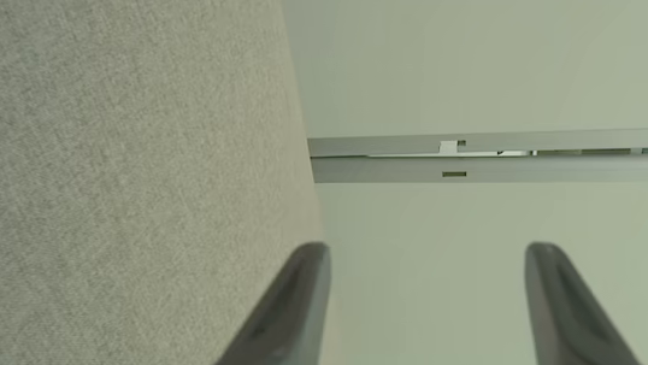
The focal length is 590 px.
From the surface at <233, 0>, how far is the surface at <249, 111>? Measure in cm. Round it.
6 cm
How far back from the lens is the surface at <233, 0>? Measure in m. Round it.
0.36 m
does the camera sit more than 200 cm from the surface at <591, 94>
nope
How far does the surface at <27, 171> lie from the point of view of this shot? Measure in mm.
198 mm
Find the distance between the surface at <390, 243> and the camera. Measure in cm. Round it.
92 cm
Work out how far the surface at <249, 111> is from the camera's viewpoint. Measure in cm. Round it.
37 cm
